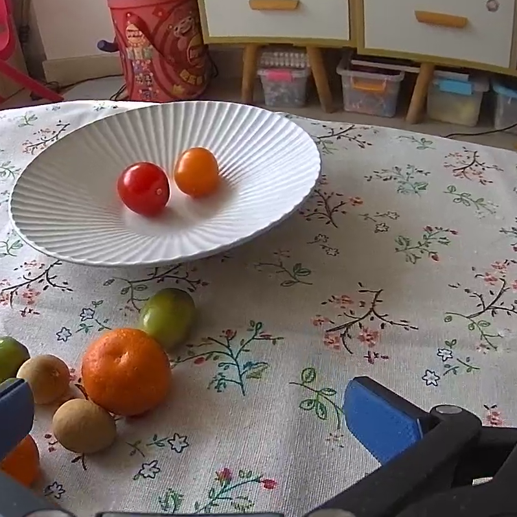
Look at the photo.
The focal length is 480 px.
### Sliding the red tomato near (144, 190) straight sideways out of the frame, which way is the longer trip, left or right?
Right.

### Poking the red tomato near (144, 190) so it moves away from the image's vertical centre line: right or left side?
Right.

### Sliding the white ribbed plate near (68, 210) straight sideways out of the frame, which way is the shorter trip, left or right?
Left.

